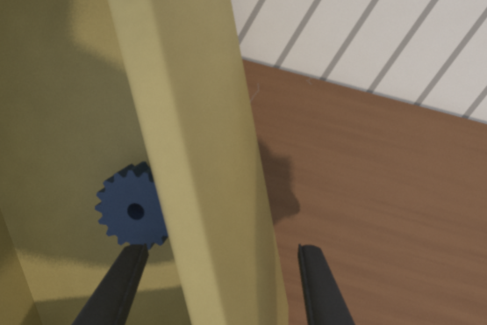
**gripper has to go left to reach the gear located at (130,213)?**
Yes.

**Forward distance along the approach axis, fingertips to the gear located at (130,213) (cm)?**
1.4 cm.

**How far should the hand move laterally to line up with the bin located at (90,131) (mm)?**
54 mm to the left.

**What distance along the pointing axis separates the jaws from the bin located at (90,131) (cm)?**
3.4 cm.

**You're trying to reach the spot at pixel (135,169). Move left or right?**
Left.

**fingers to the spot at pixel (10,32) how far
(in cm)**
11.3 cm.

